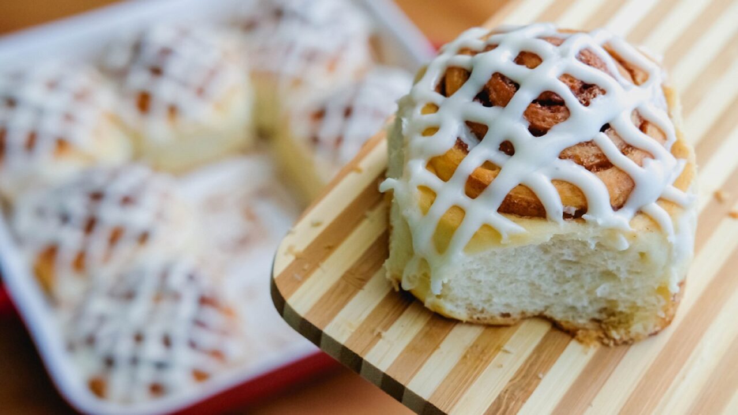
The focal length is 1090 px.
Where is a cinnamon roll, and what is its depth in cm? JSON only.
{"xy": [544, 183], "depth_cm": 28.1}
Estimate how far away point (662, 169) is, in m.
0.29
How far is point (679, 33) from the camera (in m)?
0.36
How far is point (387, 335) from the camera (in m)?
0.30
